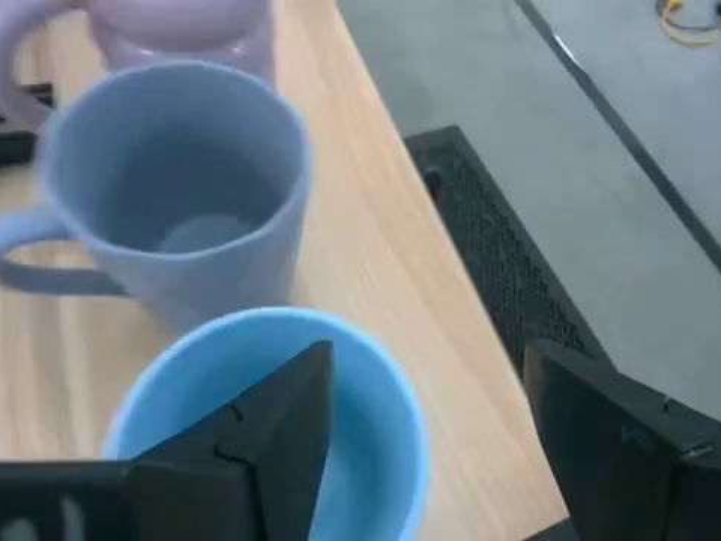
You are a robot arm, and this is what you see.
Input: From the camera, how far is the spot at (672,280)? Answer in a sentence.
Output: Looking through the camera, the spot at (672,280) is about 1.551 meters away.
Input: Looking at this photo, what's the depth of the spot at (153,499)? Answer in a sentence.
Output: In this image, the depth of the spot at (153,499) is roughly 0.038 meters.
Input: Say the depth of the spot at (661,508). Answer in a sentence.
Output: The camera sees the spot at (661,508) at a depth of 0.062 meters.
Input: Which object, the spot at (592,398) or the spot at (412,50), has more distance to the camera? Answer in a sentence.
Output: Of the two, the spot at (592,398) and the spot at (412,50), the farther is the spot at (412,50).
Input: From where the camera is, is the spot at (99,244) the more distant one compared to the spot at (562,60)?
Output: nope
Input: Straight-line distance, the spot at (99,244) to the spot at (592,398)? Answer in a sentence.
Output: distance from the spot at (99,244) to the spot at (592,398) is roughly 0.141 meters
